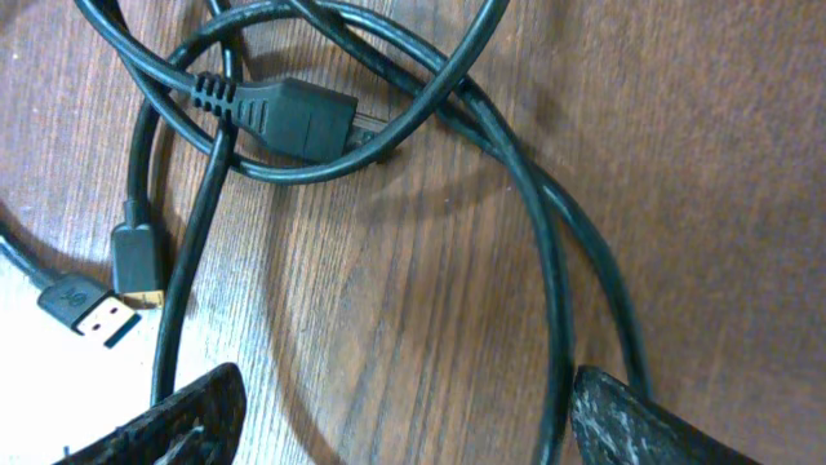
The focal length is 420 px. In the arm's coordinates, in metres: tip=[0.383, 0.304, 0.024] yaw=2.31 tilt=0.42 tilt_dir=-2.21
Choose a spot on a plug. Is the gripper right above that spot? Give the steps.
Plug: pixel (79, 301)
Going straight down, the gripper lands at: (418, 345)
Gap right in the image ≈ -0.105 m
Gap up in the image ≈ 0.012 m
Image right, in the arm's axes = (cos(yaw), sin(yaw)) = (cos(2.31), sin(2.31)) = (-0.674, 0.739)
Image up, in the arm's axes = (-sin(yaw), cos(yaw)) = (-0.739, -0.674)
Move = gap right · image right + gap up · image up = -0.105 · (-0.674, 0.739) + 0.012 · (-0.739, -0.674) = (0.062, -0.086) m
Target = tip + move = (0.383, 0.304) + (0.062, -0.086) = (0.445, 0.218) m
Distance to move = √(0.062² + (-0.086)²) = 0.106 m
Lined up (within 0.02 m)? 0.106 ≥ 0.02, so no
